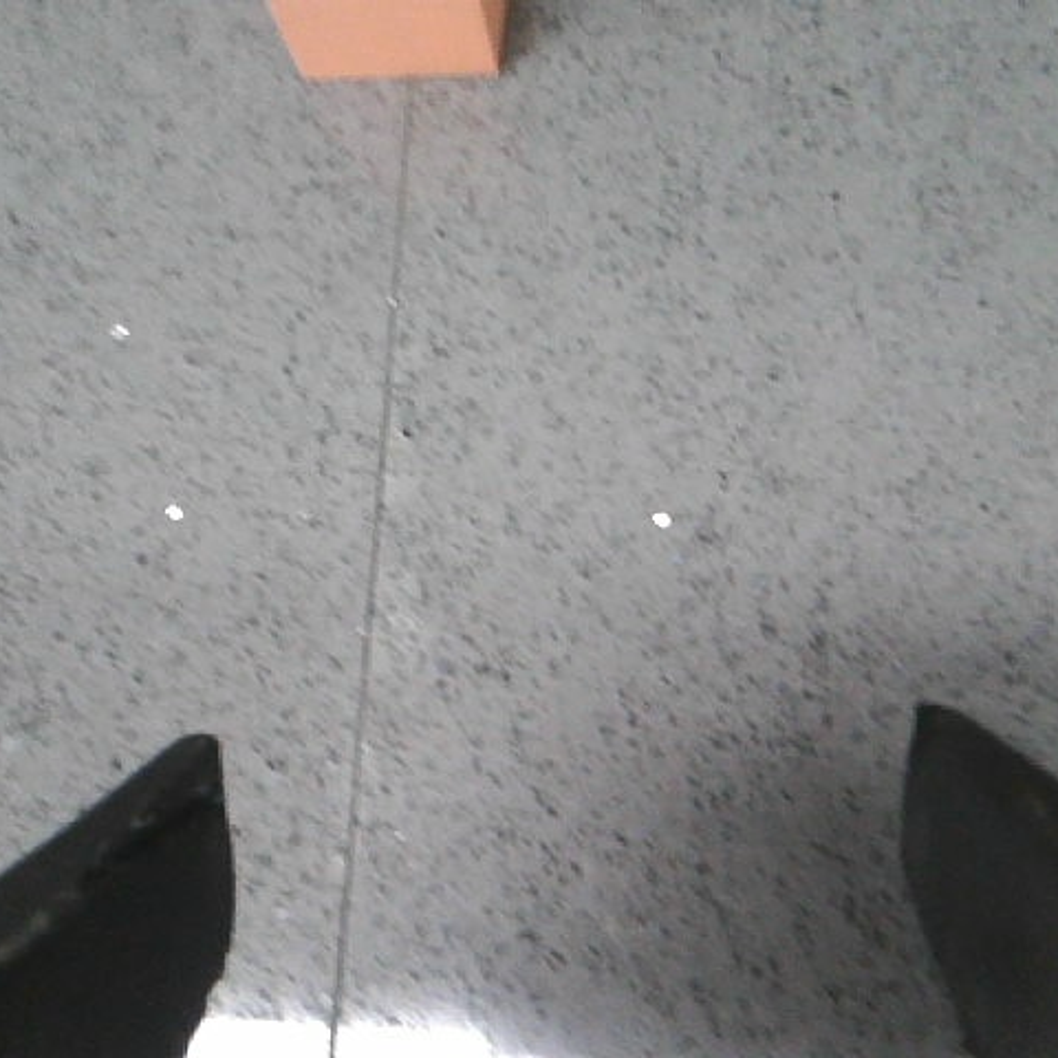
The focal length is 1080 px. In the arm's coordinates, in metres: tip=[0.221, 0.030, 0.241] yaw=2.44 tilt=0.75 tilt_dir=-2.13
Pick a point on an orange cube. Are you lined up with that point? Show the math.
Orange cube: pixel (340, 38)
Going straight down, the gripper lands at: (650, 872)
Offset right in the image ≈ -0.077 m
Offset up in the image ≈ 0.229 m
Image right, in the arm's axes = (cos(yaw), sin(yaw)) = (cos(2.44), sin(2.44)) = (-0.764, 0.645)
Image up, in the arm's axes = (-sin(yaw), cos(yaw)) = (-0.645, -0.764)
Move = offset right × image right + offset up × image up = -0.077 × (-0.764, 0.645) + 0.229 × (-0.645, -0.764) = (-0.089, -0.225) m
Target = tip + move = (0.221, 0.030) + (-0.089, -0.225) = (0.132, -0.195) m
Length of the move = √((-0.089)² + (-0.225)²) = 0.242 m
Lined up (within 0.02 m)? 0.242 ≥ 0.02, so no
